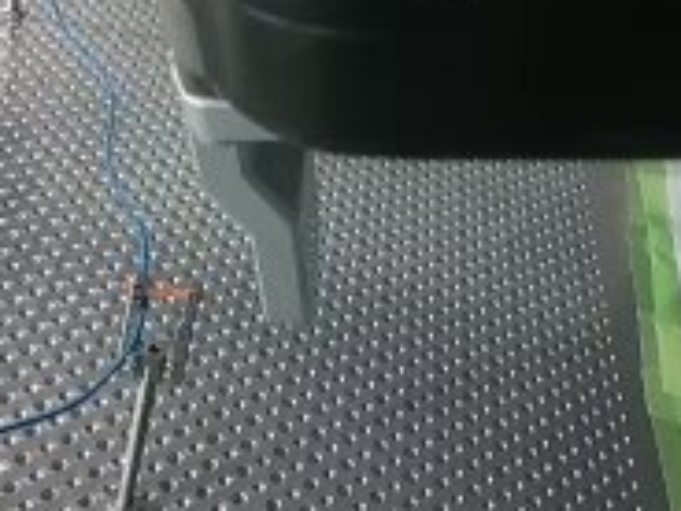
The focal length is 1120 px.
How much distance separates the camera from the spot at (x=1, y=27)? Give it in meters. 0.959 meters
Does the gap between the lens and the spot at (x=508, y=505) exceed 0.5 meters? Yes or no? yes
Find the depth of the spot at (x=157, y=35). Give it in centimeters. 101.1 centimeters
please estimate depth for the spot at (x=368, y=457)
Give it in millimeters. 689 millimeters
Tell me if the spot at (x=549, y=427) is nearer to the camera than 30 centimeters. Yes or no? no
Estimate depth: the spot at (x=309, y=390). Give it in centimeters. 72.0 centimeters
